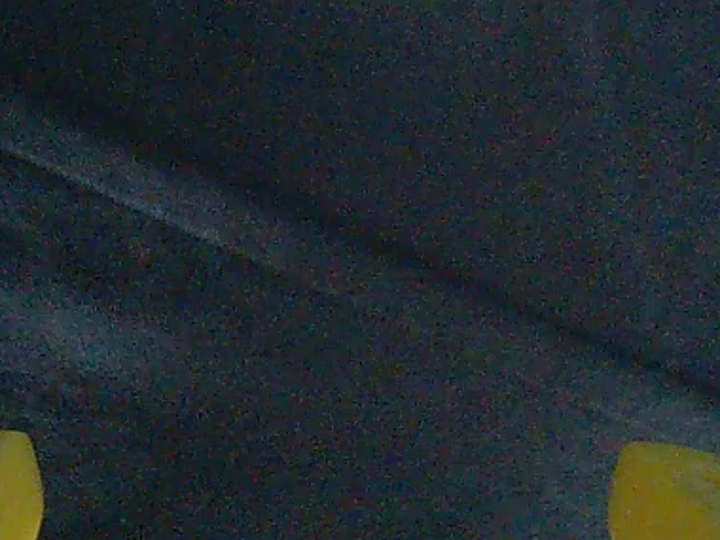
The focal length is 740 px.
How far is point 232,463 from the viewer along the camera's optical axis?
6.10 inches

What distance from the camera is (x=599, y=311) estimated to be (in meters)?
0.206

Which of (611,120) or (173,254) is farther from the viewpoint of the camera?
(611,120)

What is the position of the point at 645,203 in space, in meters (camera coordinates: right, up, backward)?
(0.078, 0.019, -0.207)

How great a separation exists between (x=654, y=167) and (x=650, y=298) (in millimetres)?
37

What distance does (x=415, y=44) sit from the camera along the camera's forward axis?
0.525ft

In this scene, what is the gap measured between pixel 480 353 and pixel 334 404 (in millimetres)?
42

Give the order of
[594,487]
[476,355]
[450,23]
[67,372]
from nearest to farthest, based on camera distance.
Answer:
[67,372] < [450,23] < [476,355] < [594,487]

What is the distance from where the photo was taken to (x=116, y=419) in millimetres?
140

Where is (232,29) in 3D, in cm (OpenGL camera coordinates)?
(-2.5, 4.6, -13.7)

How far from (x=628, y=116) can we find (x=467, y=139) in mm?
54

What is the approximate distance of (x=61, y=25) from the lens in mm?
120

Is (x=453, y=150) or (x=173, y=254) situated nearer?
(x=173, y=254)

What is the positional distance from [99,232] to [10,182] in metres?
0.018

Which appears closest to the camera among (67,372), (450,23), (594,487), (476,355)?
(67,372)

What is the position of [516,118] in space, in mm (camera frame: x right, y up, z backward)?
(38, 37, -179)

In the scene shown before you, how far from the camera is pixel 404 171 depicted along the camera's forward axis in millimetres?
164

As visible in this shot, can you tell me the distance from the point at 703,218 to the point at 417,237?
100 millimetres

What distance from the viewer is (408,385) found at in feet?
0.576

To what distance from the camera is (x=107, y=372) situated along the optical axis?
0.137m

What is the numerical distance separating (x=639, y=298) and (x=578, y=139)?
53 mm

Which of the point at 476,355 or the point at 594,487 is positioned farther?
the point at 594,487

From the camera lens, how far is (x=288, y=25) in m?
0.143
